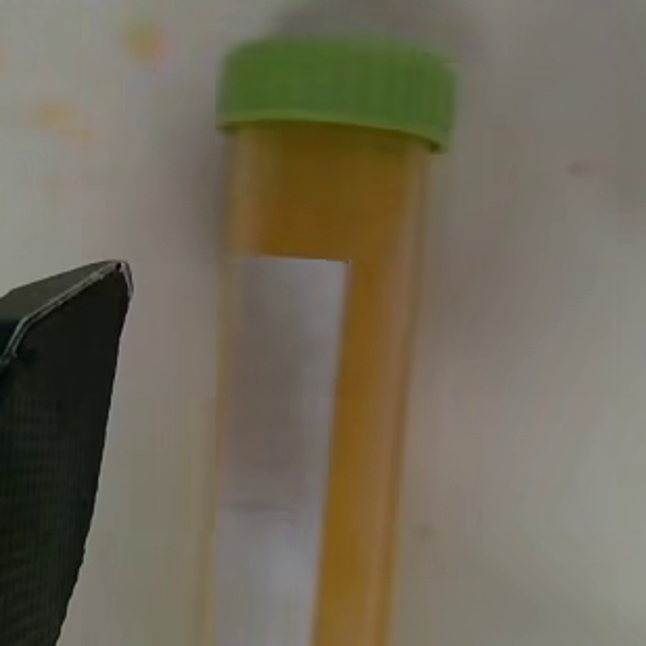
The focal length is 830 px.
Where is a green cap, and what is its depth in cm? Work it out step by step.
Pixel: (387, 84)
Edge pixels: (222, 75), (453, 98)
Size in pixels = √((453 - 222)² + (98 - 75)²) = 232 px
True size ≈ 3.5 cm
Depth = focal length · true size / size in pixels = 830 · 3.5 / 232 = 12.5 cm
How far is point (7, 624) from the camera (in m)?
0.07
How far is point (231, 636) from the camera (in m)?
0.12
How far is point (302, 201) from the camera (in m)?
0.12
